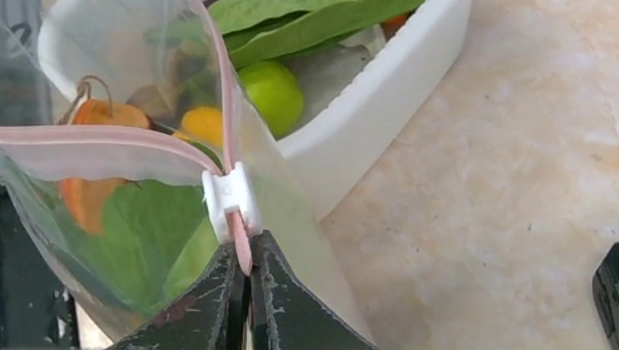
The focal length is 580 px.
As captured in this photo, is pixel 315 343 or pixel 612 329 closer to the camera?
pixel 315 343

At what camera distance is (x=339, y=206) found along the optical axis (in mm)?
484

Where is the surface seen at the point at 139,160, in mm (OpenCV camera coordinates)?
(-41, -3, 137)

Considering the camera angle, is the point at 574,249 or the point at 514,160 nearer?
the point at 574,249

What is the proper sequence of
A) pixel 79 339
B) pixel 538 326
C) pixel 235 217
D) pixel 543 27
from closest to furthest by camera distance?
1. pixel 235 217
2. pixel 538 326
3. pixel 79 339
4. pixel 543 27

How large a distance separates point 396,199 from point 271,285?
0.382 m

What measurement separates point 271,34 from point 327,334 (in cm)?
41.1

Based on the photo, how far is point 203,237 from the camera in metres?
0.153

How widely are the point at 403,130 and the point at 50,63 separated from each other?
0.385 meters

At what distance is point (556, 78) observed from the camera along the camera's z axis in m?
0.520

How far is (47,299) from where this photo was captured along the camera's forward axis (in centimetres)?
48.1

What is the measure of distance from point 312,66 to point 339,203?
0.158 metres

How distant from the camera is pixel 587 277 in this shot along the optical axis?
1.384 ft

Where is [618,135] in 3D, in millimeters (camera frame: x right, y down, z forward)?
(246, -32, 478)

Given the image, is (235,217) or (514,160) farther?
(514,160)

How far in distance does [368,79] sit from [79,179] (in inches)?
9.52

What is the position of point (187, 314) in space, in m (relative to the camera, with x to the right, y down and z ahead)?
(-0.019, 0.022, 0.090)

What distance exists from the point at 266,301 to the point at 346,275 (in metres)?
0.360

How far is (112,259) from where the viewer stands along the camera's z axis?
157 mm

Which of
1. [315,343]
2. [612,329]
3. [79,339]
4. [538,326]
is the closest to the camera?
[315,343]

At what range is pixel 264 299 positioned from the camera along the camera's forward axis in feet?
0.324

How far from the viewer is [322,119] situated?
34.6 cm

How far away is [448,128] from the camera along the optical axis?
0.510 metres
